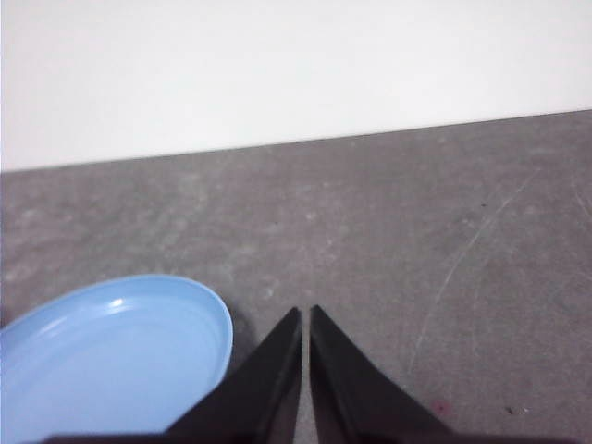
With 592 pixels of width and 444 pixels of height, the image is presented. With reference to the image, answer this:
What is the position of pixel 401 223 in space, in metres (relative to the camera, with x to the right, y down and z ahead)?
(0.104, 0.003, 0.439)

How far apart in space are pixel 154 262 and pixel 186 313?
11.9 cm

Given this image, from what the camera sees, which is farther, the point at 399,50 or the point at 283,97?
the point at 283,97

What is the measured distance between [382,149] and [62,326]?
48.2 cm

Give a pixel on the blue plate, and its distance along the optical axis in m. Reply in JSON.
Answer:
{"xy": [110, 356], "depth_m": 0.311}

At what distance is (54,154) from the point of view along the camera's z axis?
2.505 ft

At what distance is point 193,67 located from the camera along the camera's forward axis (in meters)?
0.675

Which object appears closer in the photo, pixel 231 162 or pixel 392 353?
pixel 392 353

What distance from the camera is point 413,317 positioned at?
0.315m

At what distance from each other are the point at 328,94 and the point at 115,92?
1.173 ft

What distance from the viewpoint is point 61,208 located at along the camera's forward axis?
23.48 inches

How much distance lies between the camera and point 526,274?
0.342m

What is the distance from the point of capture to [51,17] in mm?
649

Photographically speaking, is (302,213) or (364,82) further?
(364,82)

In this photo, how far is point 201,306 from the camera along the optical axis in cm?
33.1

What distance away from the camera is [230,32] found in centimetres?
64.7

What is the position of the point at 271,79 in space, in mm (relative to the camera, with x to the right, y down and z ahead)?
(-52, -230, 677)

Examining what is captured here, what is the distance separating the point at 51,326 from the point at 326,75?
20.39 inches
